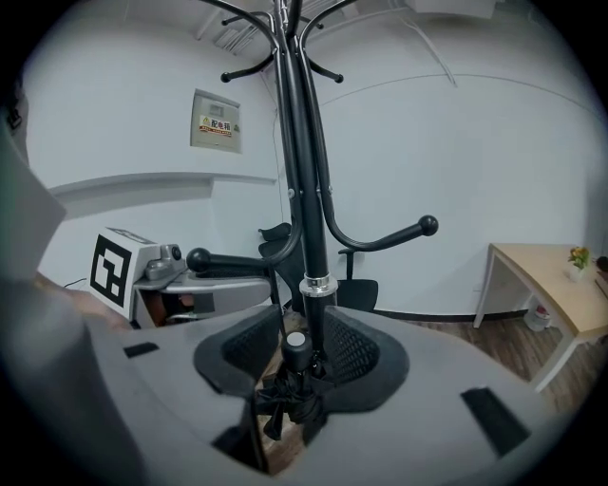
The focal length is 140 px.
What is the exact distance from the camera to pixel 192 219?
2.904 ft

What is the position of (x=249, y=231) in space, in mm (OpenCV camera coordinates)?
(-487, -67, 1225)

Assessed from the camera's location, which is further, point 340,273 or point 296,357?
point 340,273

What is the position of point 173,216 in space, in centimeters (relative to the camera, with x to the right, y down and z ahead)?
(-89.3, -14.9, 77.4)

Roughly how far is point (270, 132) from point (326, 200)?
5.397ft

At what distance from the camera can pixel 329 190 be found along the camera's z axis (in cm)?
16.4

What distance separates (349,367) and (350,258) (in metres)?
1.17

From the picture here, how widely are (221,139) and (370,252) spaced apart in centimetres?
155.0

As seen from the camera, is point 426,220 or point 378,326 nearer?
point 378,326

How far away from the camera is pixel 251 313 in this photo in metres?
0.09

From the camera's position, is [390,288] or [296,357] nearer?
[296,357]

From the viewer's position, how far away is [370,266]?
1.17 m

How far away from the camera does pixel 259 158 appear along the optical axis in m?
1.24

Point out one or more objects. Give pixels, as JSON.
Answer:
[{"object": "folded black umbrella", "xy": [294, 381]}]

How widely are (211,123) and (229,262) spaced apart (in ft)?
4.45

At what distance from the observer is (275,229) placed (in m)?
1.27

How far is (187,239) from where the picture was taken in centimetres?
85.9

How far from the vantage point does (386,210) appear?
101.5cm
